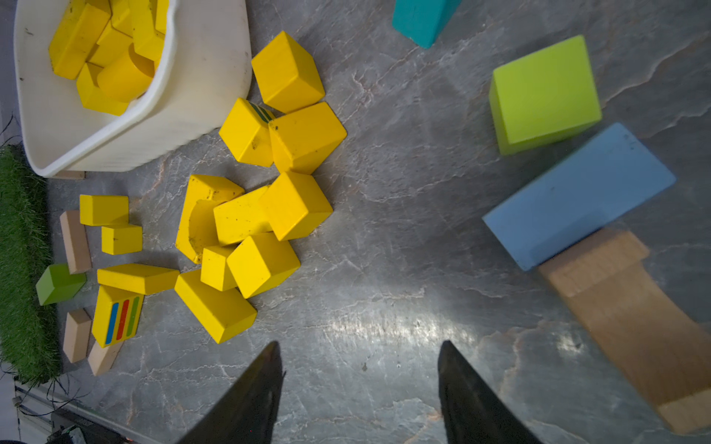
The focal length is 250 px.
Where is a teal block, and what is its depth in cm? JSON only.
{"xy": [420, 17], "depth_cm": 13.3}
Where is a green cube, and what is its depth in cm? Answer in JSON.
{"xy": [544, 102], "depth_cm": 9.5}
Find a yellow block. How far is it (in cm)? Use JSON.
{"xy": [223, 312], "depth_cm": 18.6}
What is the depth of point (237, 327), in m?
0.19
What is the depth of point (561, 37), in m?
0.12
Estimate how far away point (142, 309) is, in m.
0.28
